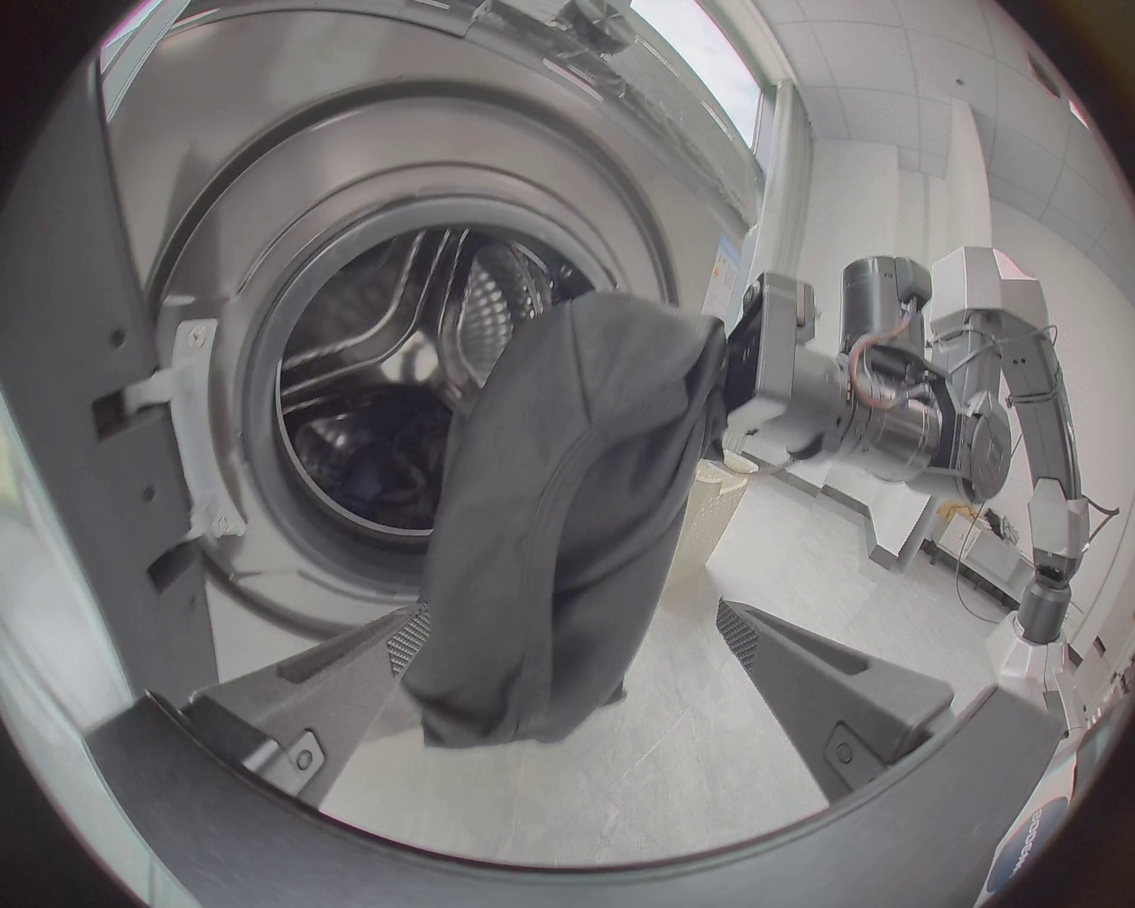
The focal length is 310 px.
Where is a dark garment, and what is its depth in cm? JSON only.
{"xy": [581, 443], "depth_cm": 12.3}
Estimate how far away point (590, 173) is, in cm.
17.5
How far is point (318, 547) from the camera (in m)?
0.175
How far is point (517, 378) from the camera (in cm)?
13.8
